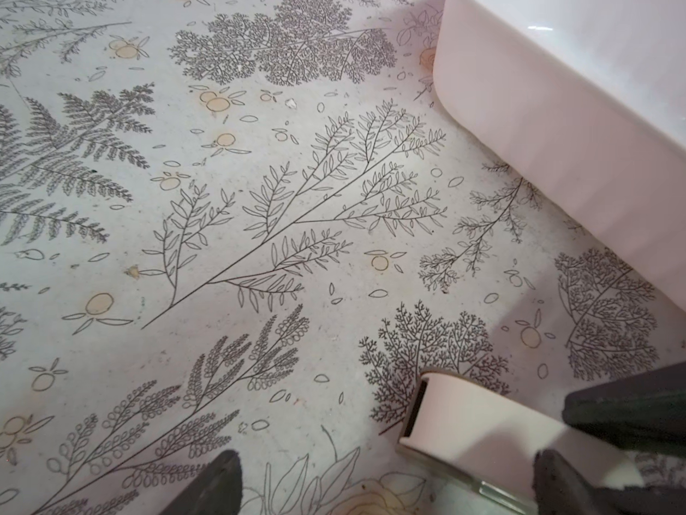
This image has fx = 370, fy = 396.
### how far do the fingers have to go forward to get to the white tray @ (620, 103)
Measure in millimetres. Number only.
83

### Forward distance along the tool axis, fingertips to the stapler @ (471, 427), in millimetres? Number only.
13

### Tell me the sideways offset of the white tray @ (620, 103) relative to the end effector. Measure in millimetres.
86 to the right

